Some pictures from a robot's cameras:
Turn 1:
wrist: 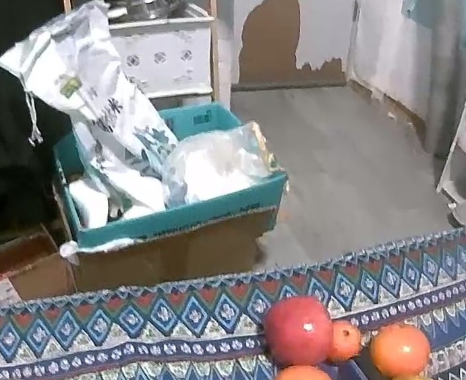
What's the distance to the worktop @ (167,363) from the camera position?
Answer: 37.3cm
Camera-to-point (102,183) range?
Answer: 64.9cm
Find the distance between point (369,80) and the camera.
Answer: 191.0cm
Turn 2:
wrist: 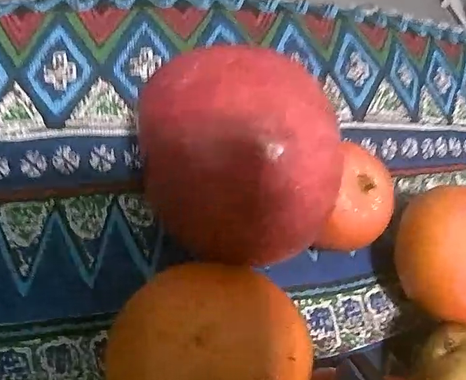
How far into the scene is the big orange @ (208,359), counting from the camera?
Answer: 10.1cm
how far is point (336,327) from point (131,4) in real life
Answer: 17.0cm
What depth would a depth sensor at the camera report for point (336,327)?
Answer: 17.2cm
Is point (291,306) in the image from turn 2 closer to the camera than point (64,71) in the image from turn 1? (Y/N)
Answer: Y
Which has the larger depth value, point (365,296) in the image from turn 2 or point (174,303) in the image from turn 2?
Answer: point (365,296) in the image from turn 2
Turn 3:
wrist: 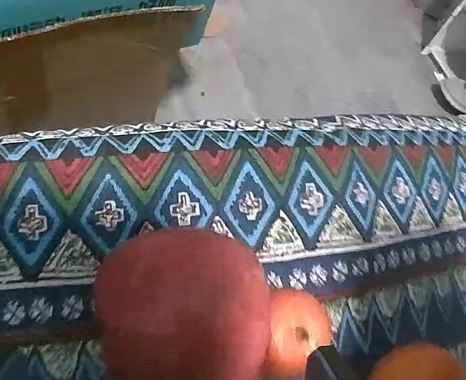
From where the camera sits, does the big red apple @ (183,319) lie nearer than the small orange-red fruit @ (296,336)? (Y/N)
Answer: Y
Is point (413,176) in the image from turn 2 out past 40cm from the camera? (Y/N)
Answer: N
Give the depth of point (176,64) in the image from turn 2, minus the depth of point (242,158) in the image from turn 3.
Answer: -9.4cm
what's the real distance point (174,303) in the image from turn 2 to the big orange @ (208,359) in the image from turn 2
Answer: 1.8cm
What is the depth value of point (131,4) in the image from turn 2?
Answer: 17.3cm
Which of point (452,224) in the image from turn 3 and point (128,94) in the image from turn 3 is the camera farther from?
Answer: point (128,94) in the image from turn 3
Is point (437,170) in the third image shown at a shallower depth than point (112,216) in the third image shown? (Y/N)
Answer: N
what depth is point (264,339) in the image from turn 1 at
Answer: 42.2cm
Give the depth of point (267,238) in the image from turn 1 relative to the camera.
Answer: 109.2cm
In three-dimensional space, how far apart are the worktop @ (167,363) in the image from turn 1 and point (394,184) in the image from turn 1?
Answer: 117.8cm
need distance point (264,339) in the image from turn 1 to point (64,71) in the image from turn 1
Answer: 44.0cm
